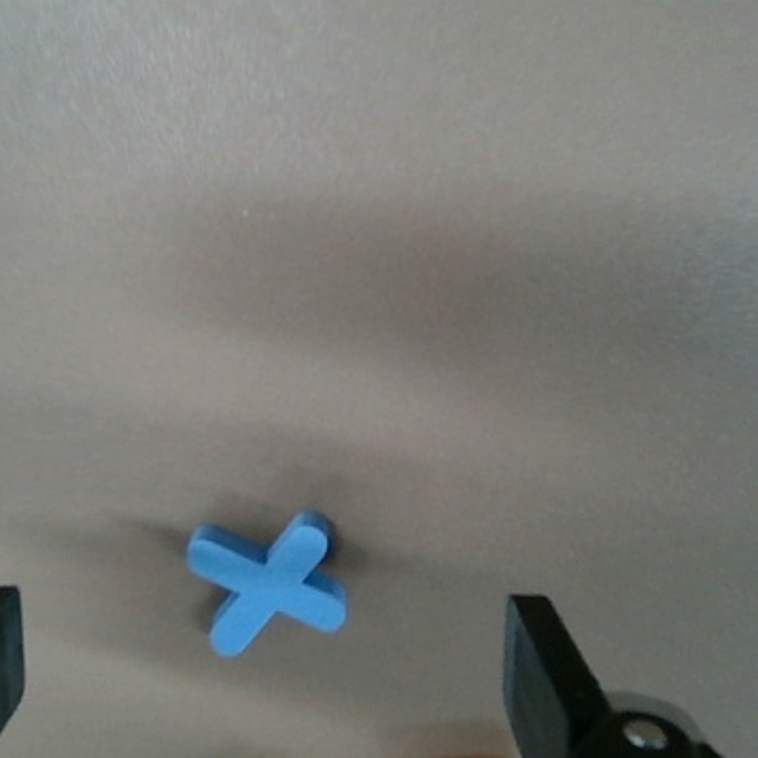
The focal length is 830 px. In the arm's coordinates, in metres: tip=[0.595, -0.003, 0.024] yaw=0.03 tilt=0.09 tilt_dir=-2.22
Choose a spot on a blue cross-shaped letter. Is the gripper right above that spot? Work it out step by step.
Blue cross-shaped letter: pixel (270, 582)
Where the gripper would land: (275, 584)
Error right in the picture ~ -0.001 m
Error up in the picture ~ 0.000 m
Picture right, in the arm's axes = (cos(yaw), sin(yaw)) = (cos(0.03), sin(0.03)) = (1.000, 0.030)
Picture up, in the arm's axes = (-sin(yaw), cos(yaw)) = (-0.030, 1.000)
Move = error right * picture right + error up * picture up = -0.001 * (1.000, 0.030) + 0.000 * (-0.030, 1.000) = (-0.001, 0.000) m
New position = tip + move = (0.595, -0.003) + (-0.001, 0.000) = (0.594, -0.003) m
Length of the move = sqrt((-0.001)**2 + 0.000**2) = 0.001 m
Lined up (within 0.02 m)? 0.001 < 0.02, so yes
